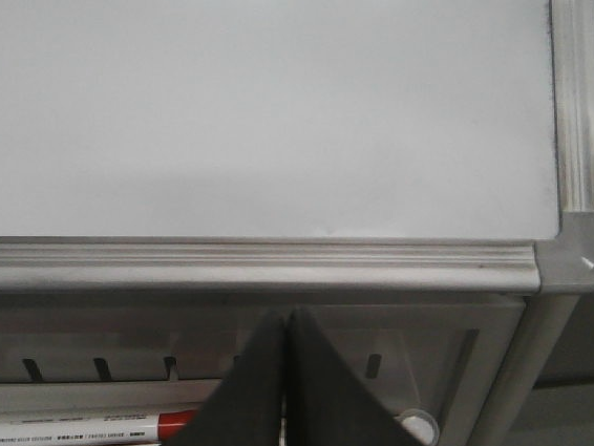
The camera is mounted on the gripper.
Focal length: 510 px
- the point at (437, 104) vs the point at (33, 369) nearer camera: The point at (437, 104).
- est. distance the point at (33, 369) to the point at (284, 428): 25 cm.
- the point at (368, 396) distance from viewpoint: 8 cm.
